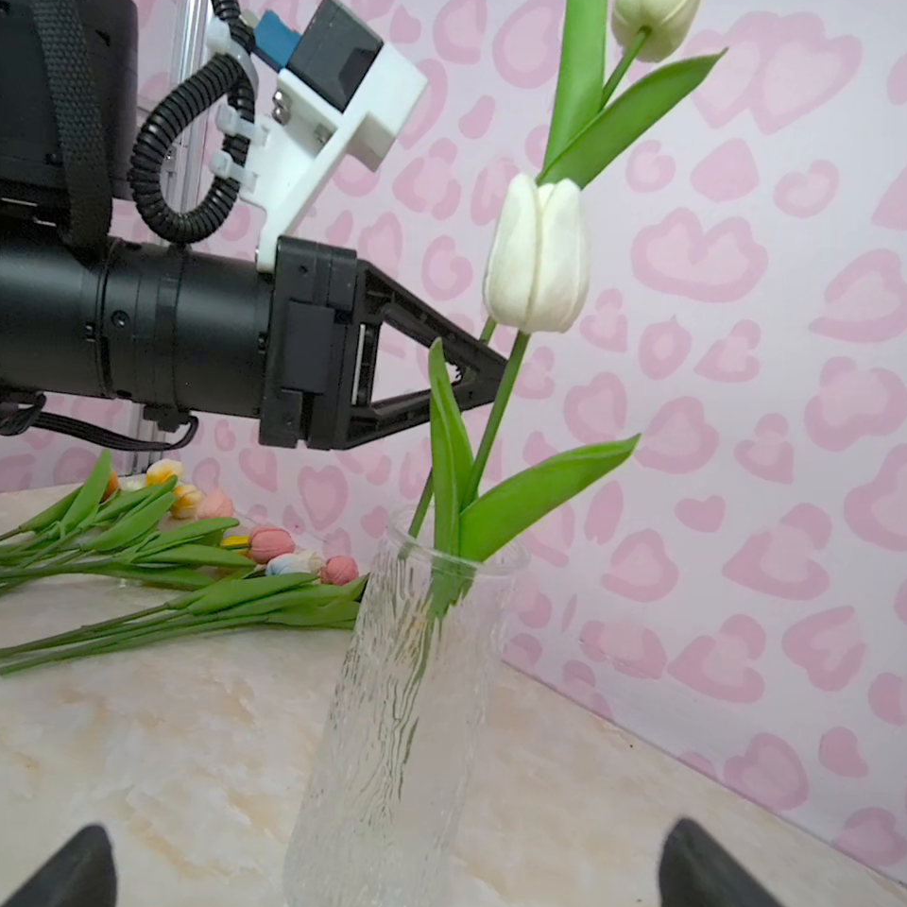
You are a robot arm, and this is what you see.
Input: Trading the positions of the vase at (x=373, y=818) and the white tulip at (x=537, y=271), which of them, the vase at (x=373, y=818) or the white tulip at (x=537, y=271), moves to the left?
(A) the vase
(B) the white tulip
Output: B
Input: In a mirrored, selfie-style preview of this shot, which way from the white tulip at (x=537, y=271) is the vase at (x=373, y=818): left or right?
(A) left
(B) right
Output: B
